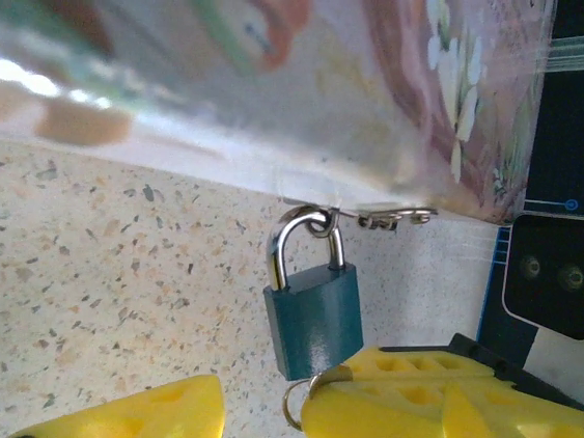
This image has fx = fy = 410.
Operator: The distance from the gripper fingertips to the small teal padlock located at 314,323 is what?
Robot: 1.7 centimetres
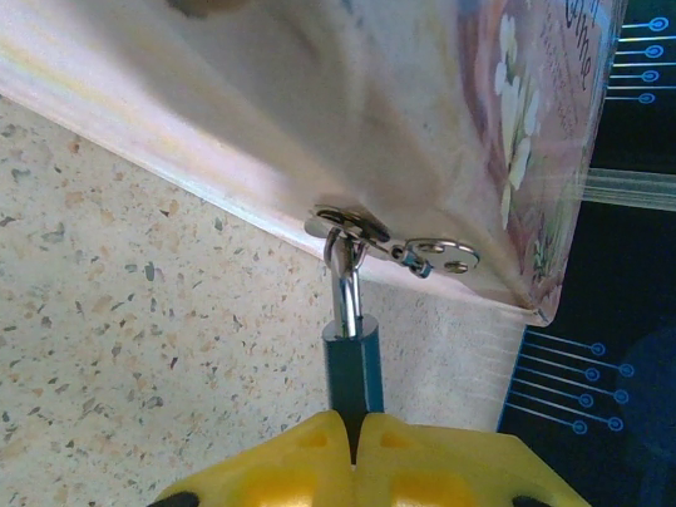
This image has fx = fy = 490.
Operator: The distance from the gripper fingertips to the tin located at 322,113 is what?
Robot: 6.3 centimetres
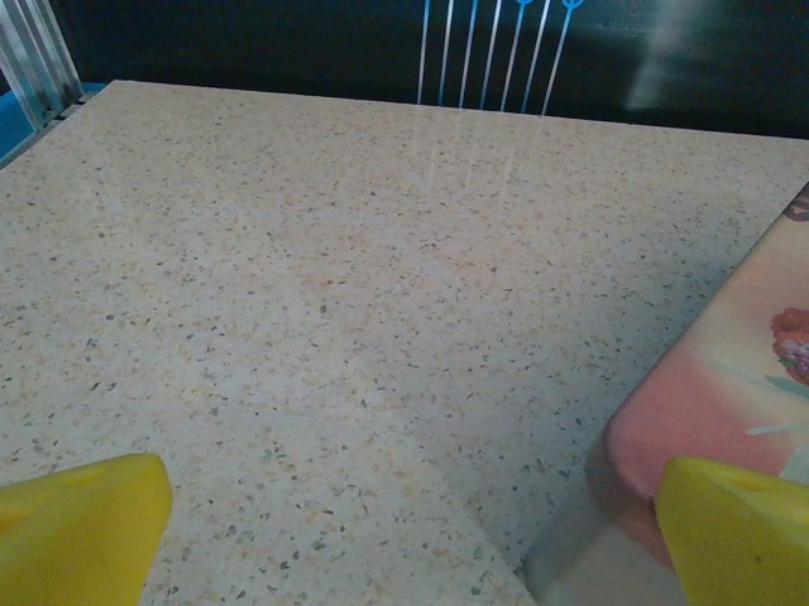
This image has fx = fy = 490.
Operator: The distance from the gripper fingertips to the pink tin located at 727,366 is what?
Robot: 8.4 centimetres
